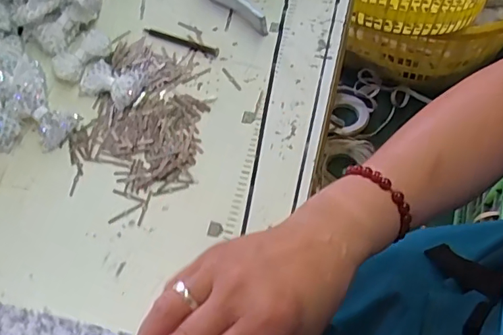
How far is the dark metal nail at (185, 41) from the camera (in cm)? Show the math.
Edge pixels: (144, 28), (217, 54)
True span ≈ 7.1 cm
Apparent span = √((217 − 144)² + (54 − 28)²) = 77 px
Focal length ≈ 490 px
Depth = focal length × true span ÷ apparent span = 490 × 7.1 ÷ 77 = 45.2 cm
